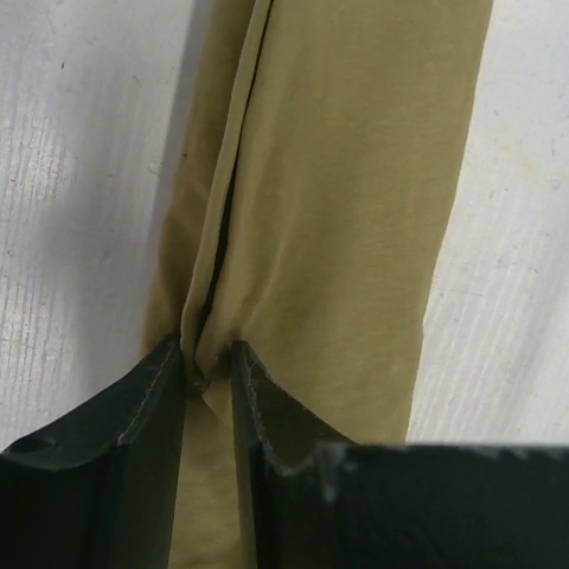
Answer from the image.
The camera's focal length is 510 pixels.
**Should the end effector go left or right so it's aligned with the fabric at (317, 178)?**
right

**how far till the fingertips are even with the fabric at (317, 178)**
3.3 cm

